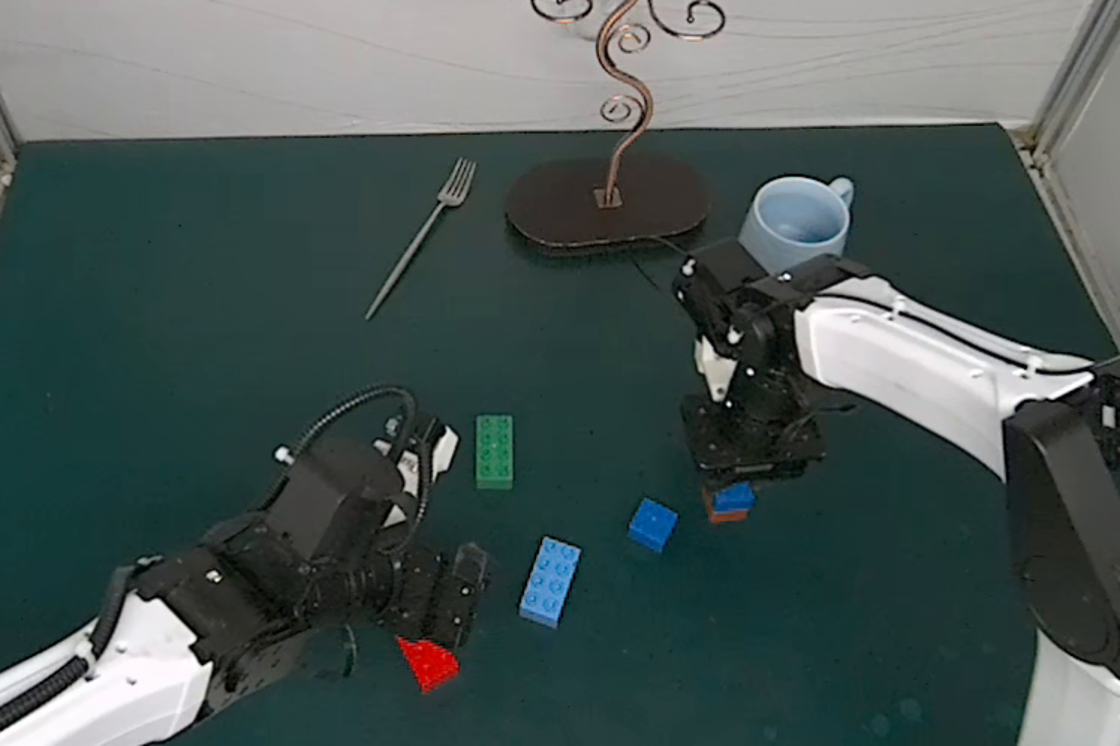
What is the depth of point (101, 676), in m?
0.53
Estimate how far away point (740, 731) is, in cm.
83.9
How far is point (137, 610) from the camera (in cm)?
57.5
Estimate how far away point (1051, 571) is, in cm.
52.9
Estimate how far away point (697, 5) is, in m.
0.87
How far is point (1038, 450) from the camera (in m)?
0.51
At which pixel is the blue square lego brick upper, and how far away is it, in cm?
(653, 523), 92.7 cm
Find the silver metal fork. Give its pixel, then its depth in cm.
(458, 183), 119.3 cm
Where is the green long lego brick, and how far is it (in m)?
(493, 433), 0.982 m
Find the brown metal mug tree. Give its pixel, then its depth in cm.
(584, 204), 116.8 cm
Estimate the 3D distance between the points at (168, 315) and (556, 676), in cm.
49.7
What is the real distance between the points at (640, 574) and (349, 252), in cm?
43.4
